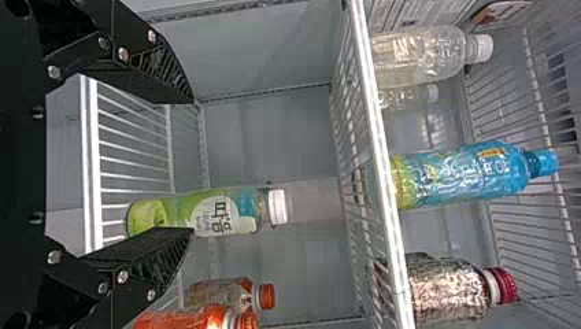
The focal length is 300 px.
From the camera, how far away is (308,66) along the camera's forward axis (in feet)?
1.727

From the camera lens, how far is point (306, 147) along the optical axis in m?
0.632

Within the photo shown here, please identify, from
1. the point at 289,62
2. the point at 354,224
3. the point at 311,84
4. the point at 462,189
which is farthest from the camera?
the point at 311,84

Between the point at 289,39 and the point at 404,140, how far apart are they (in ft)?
1.124

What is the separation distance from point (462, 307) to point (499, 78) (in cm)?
42.1

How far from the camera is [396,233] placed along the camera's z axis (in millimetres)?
263

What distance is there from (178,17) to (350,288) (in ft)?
1.788

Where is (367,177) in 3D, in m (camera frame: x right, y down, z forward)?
(0.086, 0.017, 0.354)

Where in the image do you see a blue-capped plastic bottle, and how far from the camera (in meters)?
(473,172), 0.313 meters

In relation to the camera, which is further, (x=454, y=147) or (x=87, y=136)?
(x=454, y=147)

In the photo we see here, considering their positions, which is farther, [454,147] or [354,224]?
[454,147]

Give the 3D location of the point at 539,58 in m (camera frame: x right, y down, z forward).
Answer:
(0.369, -0.159, 0.446)

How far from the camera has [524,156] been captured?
0.319 metres

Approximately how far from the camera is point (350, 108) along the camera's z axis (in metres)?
0.415

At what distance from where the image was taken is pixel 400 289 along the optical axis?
0.258m

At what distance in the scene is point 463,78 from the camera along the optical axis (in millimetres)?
607

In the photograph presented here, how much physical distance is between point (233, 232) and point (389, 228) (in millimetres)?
167

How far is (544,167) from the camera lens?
0.313m
